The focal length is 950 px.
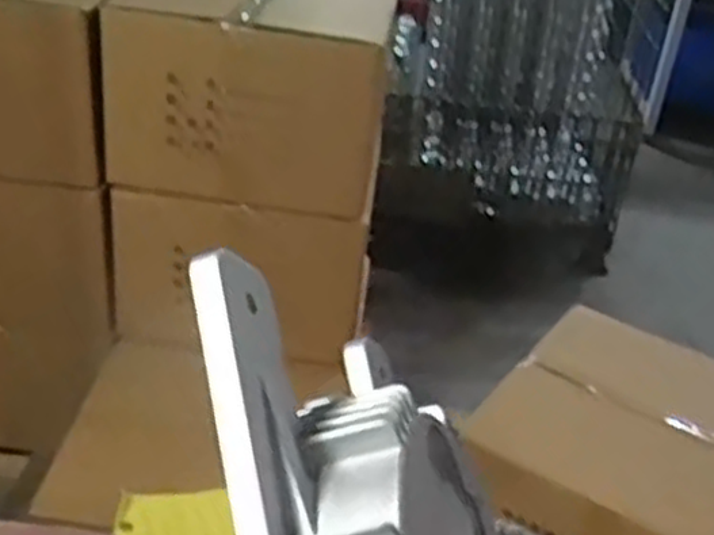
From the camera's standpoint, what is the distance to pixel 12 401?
1.766 m

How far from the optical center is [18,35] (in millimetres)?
1398

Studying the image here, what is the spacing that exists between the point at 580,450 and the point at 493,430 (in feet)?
0.433

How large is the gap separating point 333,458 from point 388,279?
1.926 metres

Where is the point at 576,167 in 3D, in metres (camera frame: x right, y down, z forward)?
(0.616, -0.280, 2.674)

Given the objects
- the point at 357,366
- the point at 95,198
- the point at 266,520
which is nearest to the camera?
the point at 266,520

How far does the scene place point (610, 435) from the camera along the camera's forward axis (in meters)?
1.340

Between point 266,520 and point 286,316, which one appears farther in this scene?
point 286,316

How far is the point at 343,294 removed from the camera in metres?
1.543

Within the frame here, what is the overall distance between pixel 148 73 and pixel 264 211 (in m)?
0.268

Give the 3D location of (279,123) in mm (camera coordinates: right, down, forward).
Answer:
(-114, -212, 1415)

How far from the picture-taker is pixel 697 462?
129.3 cm

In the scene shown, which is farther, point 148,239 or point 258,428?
point 148,239

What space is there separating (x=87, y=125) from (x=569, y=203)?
5.225 ft

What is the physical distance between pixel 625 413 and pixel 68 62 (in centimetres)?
95.0

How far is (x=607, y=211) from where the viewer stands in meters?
2.630

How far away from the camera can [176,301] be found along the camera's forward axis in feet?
5.109

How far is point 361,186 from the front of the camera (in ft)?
4.704

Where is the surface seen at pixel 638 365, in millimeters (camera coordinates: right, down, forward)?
(421, 146, 1410)

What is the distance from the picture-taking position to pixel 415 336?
2.176 meters

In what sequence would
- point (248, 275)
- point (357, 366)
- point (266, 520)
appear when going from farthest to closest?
point (357, 366) → point (248, 275) → point (266, 520)

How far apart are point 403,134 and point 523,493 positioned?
1648 mm

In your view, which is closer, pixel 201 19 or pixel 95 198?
pixel 201 19
